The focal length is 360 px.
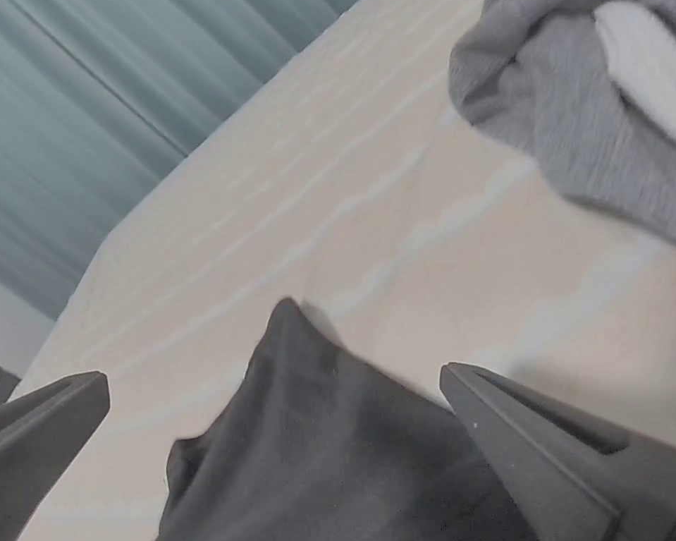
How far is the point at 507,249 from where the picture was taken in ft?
0.525

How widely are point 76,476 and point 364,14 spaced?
2.715 ft

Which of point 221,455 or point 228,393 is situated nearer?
point 221,455

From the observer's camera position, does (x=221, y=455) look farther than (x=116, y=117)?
No

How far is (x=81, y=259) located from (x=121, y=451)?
5.967ft

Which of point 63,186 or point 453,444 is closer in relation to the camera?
point 453,444

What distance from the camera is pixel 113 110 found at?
110.7 centimetres

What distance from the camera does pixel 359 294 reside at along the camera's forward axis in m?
0.206

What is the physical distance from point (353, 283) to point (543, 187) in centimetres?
11.1

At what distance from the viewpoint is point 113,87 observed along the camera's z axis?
104.9 cm

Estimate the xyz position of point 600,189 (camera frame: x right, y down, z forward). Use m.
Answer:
(0.096, -0.024, 0.118)

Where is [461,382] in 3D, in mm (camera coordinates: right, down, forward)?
(32, 29, 93)

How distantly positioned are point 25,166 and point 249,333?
1679mm

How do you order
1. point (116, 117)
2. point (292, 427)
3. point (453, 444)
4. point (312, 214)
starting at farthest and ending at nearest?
point (116, 117), point (312, 214), point (292, 427), point (453, 444)

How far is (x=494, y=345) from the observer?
142 mm

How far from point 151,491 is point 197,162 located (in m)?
0.738

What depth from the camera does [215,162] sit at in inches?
25.47

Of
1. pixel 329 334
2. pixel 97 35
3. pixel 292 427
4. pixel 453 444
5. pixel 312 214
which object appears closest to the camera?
pixel 453 444

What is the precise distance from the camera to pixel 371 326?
18.6 cm

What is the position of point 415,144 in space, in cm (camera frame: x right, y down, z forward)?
(5.7, -8.7, 25.1)

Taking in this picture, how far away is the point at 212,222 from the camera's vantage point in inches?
17.29

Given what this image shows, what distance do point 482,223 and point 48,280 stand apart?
90.82 inches

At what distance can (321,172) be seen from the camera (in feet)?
1.061
